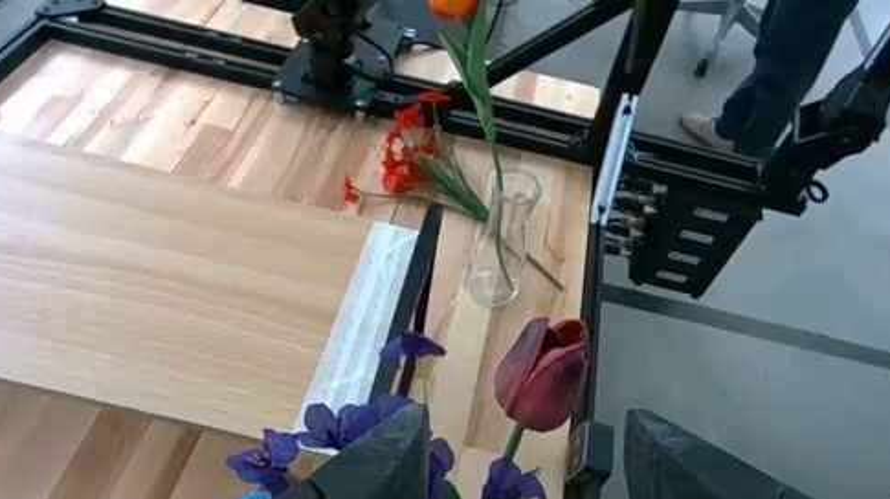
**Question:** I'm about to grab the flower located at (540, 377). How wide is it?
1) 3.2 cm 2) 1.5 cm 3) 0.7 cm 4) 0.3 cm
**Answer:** 1)

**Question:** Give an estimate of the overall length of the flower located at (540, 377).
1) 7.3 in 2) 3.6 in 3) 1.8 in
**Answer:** 3)

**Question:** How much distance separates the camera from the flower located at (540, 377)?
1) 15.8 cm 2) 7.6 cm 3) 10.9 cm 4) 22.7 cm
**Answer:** 4)

